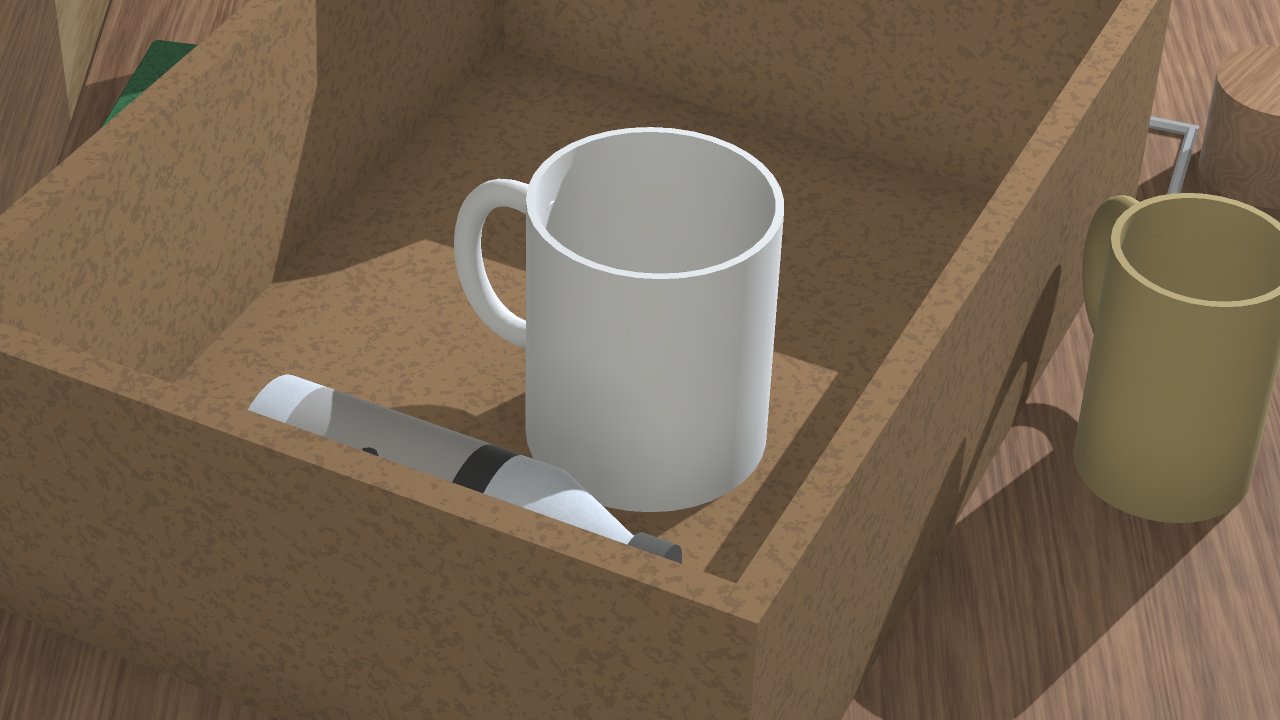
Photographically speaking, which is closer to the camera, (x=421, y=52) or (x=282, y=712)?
(x=282, y=712)

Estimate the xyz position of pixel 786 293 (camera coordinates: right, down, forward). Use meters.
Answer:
(0.058, -0.026, 1.043)

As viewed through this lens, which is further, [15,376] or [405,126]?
[405,126]

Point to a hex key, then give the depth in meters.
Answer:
(1184, 150), 1.125 meters

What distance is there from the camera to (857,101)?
110.6 centimetres

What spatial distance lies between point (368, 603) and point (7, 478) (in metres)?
0.135

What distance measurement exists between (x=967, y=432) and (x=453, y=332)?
0.703ft

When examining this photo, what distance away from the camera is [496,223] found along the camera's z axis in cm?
107.3

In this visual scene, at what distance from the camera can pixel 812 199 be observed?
1.092 meters

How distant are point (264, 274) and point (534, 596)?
30.2 cm

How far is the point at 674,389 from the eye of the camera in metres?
0.907

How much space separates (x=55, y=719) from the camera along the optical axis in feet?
2.825

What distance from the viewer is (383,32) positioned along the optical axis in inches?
41.79

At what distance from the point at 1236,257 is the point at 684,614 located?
302mm

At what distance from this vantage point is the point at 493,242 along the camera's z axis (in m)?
1.063

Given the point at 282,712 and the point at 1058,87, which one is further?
the point at 1058,87

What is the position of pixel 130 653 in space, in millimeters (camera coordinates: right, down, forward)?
(-170, 98, 880)

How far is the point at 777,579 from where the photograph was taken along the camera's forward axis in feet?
2.458
